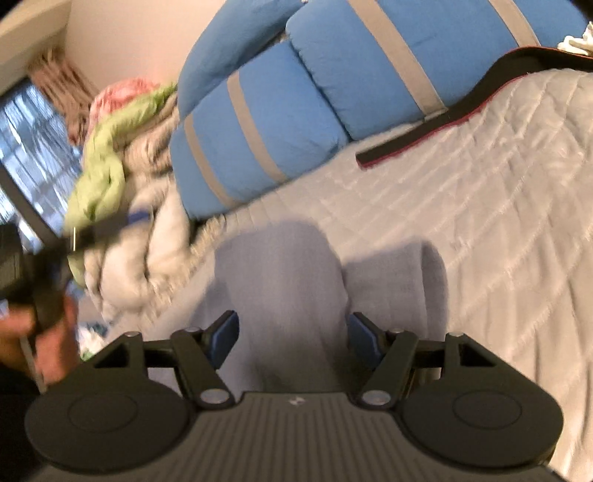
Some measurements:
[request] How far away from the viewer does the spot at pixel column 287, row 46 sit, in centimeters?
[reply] 50.2 cm
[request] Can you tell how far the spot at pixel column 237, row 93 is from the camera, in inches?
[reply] 23.1 in
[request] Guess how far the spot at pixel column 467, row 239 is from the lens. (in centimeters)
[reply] 18.8 cm
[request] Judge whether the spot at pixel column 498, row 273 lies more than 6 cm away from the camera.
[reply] yes
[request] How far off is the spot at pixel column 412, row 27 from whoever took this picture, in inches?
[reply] 11.8 in
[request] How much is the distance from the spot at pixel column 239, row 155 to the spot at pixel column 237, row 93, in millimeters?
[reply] 161 mm
